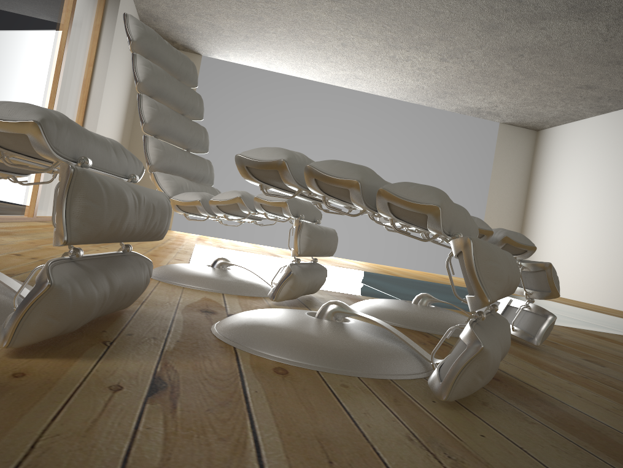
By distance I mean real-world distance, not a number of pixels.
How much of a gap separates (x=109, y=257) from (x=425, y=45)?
530 centimetres

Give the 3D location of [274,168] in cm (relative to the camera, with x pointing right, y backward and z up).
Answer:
(-8, -111, 13)

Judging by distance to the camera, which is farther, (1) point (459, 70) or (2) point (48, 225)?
(1) point (459, 70)

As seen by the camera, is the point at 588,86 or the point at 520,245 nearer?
the point at 520,245

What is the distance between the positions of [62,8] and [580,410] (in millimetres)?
4316

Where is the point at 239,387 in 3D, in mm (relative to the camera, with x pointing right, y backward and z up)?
(-114, -868, -242)

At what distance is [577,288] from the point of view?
23.1ft

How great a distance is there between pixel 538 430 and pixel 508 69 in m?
5.83

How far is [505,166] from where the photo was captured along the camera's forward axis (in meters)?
8.37

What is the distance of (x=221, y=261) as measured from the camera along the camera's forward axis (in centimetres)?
216

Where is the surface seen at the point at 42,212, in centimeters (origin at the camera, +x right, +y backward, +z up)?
(-222, -450, 18)

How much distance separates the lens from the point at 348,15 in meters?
5.30

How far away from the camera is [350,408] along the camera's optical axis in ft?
2.82

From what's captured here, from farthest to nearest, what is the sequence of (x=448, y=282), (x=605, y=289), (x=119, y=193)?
1. (x=605, y=289)
2. (x=448, y=282)
3. (x=119, y=193)

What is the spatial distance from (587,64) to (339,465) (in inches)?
235

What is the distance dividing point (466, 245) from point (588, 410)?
0.48 meters

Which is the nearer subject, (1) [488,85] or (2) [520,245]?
(2) [520,245]

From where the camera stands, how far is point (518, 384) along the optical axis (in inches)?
49.1

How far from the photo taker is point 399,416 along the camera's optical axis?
33.8 inches

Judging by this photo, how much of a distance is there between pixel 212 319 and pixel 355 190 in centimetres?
59

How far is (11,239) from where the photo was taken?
2550 millimetres

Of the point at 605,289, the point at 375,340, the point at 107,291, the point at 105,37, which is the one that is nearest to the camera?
the point at 107,291

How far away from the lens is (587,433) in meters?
0.95
